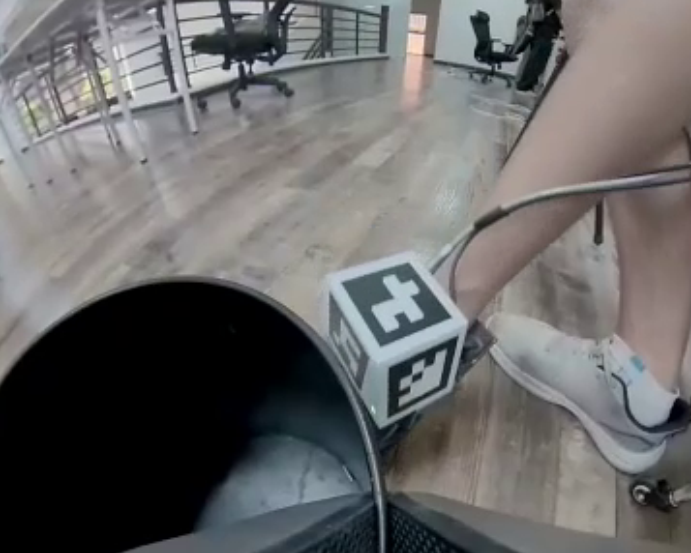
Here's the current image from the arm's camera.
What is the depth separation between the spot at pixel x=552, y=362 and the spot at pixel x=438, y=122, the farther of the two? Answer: approximately 1.062 meters
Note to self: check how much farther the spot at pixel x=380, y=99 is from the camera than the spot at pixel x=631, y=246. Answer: approximately 1.582 meters
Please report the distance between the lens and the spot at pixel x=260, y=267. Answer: approximately 0.563 meters
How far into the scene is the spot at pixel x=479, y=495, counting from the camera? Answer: approximately 0.243 meters
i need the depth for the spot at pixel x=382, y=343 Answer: approximately 0.149 meters
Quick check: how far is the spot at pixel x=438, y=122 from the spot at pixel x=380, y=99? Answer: approximately 0.630 meters
